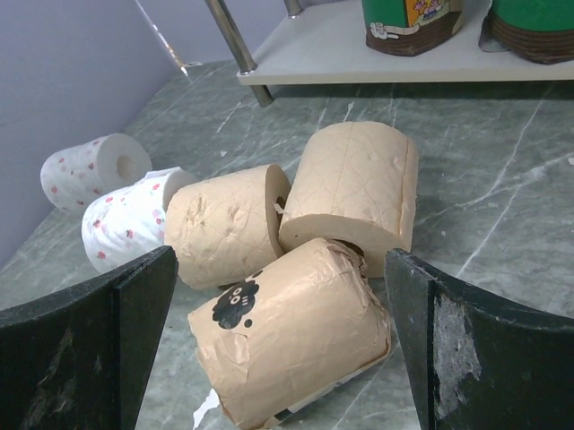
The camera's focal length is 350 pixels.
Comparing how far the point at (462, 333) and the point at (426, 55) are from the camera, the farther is the point at (426, 55).
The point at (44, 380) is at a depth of 2.8 inches.
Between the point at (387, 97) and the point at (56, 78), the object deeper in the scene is the point at (56, 78).
